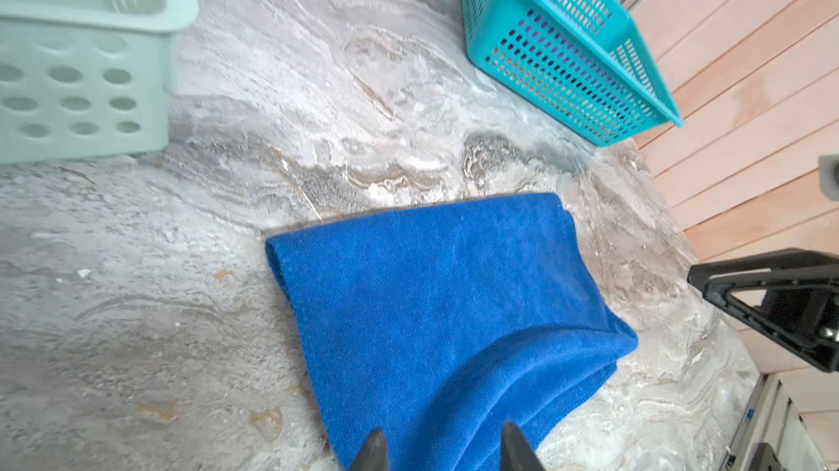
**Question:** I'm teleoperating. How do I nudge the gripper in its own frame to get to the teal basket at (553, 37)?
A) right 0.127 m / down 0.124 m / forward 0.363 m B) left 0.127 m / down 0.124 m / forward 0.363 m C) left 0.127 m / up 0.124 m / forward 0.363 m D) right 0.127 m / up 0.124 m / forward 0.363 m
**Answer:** D

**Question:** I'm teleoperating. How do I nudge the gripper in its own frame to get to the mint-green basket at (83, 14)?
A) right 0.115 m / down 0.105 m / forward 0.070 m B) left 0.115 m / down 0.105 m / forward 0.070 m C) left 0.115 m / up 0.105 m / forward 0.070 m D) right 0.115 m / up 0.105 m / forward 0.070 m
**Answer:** C

